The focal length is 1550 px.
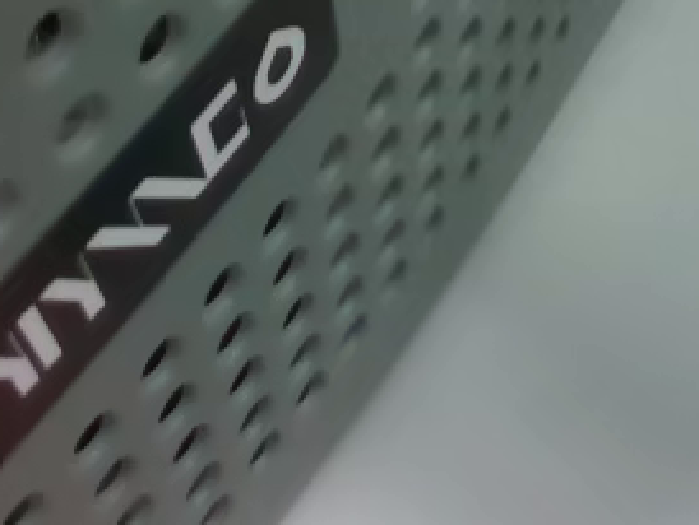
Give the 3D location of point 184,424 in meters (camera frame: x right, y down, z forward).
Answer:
(-0.018, 0.018, 0.175)

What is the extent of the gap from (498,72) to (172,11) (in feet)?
0.296

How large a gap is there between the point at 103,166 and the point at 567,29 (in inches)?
4.79

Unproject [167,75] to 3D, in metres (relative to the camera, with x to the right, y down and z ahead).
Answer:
(-0.016, -0.016, 0.136)

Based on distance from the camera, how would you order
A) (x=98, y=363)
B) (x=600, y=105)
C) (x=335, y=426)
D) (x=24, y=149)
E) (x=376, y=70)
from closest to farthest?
1. (x=24, y=149)
2. (x=98, y=363)
3. (x=376, y=70)
4. (x=335, y=426)
5. (x=600, y=105)

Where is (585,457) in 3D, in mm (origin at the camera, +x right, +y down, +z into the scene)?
(36, 30, 240)

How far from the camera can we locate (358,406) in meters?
0.231

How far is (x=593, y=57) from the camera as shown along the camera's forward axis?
28.0 cm

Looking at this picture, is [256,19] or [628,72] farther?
[628,72]

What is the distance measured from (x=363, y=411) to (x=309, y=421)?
3.5 centimetres

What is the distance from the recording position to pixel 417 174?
0.663 ft

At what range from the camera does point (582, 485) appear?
0.238m

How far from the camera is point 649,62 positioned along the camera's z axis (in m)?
0.278

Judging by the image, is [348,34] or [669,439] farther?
[669,439]

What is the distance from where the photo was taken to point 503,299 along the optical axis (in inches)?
10.03

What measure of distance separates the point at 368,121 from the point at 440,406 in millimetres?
76

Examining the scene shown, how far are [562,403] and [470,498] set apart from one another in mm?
21

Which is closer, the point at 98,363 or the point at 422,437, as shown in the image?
the point at 98,363

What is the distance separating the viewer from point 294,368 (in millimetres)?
199

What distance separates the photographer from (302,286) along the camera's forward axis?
7.29 inches

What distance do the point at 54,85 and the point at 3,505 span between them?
0.152 ft

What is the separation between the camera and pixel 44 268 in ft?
0.441

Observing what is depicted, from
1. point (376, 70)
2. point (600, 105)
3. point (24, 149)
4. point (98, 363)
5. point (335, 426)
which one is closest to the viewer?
point (24, 149)
